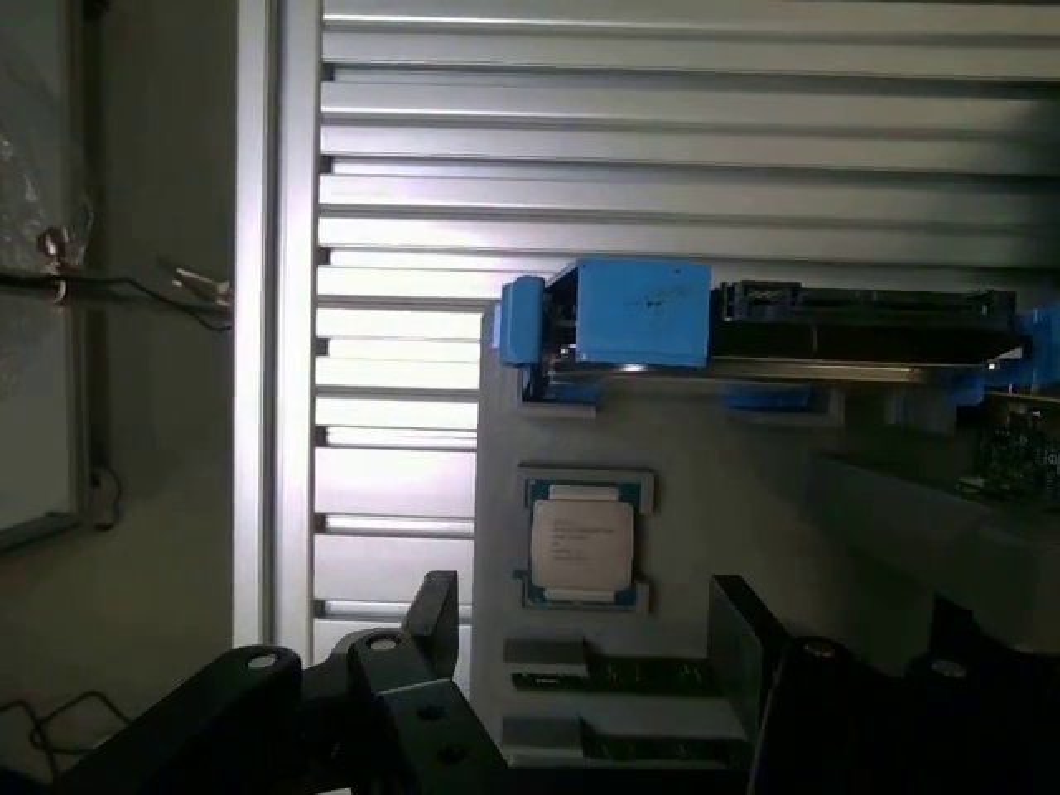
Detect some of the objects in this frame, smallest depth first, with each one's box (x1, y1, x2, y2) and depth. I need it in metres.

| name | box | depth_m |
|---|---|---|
| blue plastic bracket | [492, 277, 545, 366] | 0.123 |
| blue plastic bracket | [576, 258, 711, 368] | 0.128 |
| blue plastic bracket | [949, 303, 1060, 406] | 0.130 |
| green circuit board | [961, 411, 1060, 510] | 0.236 |
| blue plastic bracket | [720, 386, 813, 412] | 0.273 |
| green circuit board | [512, 654, 717, 696] | 0.275 |
| green circuit board | [583, 725, 752, 768] | 0.277 |
| black cable | [28, 691, 131, 757] | 1.183 |

